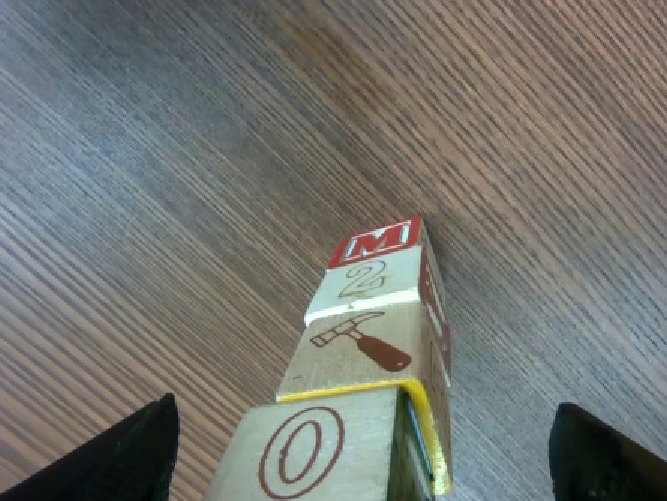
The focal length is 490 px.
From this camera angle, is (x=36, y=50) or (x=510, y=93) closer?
(x=510, y=93)

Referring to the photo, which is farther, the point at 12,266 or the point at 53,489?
the point at 12,266

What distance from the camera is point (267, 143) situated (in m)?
0.171

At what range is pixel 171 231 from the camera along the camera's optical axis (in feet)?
0.633

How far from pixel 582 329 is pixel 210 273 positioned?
144 mm

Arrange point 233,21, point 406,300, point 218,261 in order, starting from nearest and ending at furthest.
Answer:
point 406,300, point 233,21, point 218,261

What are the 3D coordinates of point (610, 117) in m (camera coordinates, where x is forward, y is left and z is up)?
(0.145, -0.086, 0.041)

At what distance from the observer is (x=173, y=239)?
19.4 cm

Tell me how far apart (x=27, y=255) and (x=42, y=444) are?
0.359 ft

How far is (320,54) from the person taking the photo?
157mm

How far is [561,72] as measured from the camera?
0.471ft

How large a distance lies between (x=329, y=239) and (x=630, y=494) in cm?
12.9

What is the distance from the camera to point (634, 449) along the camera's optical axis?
0.070 metres

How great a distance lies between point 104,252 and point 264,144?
0.279ft

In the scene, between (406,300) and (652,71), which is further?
(652,71)

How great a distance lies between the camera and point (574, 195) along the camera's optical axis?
0.513 feet

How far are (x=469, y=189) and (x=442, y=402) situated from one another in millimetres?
83

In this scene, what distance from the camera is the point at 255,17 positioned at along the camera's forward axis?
156mm

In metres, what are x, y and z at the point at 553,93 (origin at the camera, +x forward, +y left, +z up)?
(0.146, -0.069, 0.049)

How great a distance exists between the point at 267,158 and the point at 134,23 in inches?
2.43

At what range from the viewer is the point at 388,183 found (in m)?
0.168

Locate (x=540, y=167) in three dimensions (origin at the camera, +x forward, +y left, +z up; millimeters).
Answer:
(155, -68, 27)

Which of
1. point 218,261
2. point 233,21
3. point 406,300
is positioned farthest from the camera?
point 218,261
